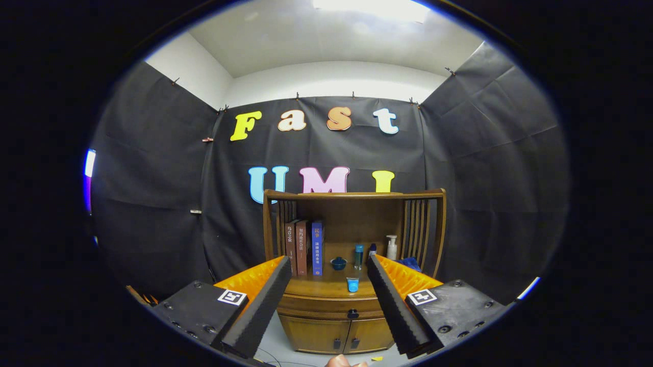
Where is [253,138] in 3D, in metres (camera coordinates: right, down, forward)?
(-0.658, -0.515, 1.276)

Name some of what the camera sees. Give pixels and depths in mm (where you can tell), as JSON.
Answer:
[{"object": "small dark knob", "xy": [353, 313]}, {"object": "wooden cabinet", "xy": [332, 334]}, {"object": "hutch", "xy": [354, 195], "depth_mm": 450}, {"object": "blue bottle", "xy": [359, 255], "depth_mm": 670}, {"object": "blue cloth", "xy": [409, 262], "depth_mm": 546}, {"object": "small blue cup", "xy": [353, 285], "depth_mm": 484}]

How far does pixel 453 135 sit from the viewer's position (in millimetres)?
903

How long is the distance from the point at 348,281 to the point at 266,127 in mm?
1432

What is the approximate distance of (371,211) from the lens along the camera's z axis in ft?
2.592

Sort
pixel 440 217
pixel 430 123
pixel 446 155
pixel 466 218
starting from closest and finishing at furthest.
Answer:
pixel 440 217 < pixel 466 218 < pixel 446 155 < pixel 430 123

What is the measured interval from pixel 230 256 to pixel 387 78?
260.0 centimetres

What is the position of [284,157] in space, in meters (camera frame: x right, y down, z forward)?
(-0.347, -0.292, 1.235)

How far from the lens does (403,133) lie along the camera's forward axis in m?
1.246

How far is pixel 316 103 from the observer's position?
1.345 metres

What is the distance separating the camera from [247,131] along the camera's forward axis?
4.252ft

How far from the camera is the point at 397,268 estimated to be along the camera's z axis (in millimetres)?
110

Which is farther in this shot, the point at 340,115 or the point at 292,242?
the point at 340,115

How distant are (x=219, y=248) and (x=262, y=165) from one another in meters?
0.887

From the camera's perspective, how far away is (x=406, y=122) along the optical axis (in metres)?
1.270

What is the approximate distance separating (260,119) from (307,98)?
0.506 meters

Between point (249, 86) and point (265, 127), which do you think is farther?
point (249, 86)

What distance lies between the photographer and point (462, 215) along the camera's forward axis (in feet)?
2.591
